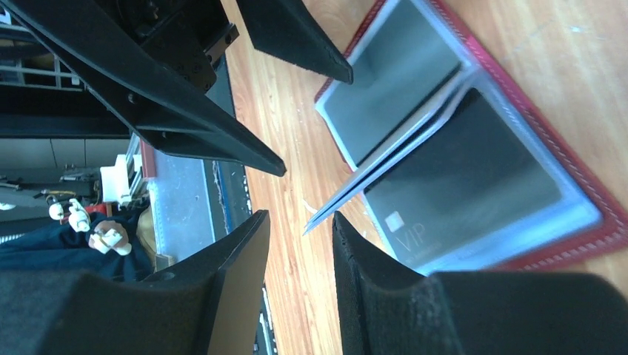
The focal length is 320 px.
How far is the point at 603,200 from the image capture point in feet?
0.368

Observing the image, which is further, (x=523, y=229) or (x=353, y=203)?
(x=353, y=203)

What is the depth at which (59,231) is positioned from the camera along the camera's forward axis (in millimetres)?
1075

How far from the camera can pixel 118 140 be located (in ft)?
12.568

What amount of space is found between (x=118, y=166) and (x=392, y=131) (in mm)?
1029

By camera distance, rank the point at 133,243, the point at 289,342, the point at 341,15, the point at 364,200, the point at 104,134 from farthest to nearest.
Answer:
the point at 104,134
the point at 133,243
the point at 289,342
the point at 341,15
the point at 364,200

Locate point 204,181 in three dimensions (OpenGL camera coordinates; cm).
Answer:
(-15.3, -0.8, -45.5)

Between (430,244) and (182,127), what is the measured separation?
13.5 cm

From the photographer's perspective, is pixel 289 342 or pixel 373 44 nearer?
pixel 373 44

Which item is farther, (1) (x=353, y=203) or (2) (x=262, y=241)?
(1) (x=353, y=203)

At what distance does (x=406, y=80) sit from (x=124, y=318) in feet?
0.518

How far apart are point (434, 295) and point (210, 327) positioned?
4.9 centimetres

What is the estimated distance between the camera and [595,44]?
0.370ft

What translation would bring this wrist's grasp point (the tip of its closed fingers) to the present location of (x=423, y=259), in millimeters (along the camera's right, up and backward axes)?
(63, -23, -12)

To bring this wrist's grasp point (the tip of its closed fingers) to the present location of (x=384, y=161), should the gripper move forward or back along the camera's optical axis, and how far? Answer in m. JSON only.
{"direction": "forward", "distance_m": 0.026}

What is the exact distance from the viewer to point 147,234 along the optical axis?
0.990 m

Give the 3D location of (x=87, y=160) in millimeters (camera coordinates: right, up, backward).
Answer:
(-2675, 187, -3781)

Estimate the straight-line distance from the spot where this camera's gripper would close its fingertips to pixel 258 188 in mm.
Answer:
187

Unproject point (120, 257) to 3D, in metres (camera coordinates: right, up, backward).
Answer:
(-0.611, -0.261, -1.012)

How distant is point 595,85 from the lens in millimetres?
113

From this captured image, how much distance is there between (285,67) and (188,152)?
13.7 centimetres

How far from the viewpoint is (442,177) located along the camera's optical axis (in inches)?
5.95

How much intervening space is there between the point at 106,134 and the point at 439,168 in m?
4.397

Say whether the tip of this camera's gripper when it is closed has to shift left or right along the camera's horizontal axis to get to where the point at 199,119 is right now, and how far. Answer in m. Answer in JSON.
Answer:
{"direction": "left", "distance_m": 0.043}

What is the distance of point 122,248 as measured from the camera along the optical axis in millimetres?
988

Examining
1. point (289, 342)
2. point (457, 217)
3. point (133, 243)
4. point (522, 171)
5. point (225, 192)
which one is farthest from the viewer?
point (133, 243)

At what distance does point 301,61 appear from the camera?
191 mm
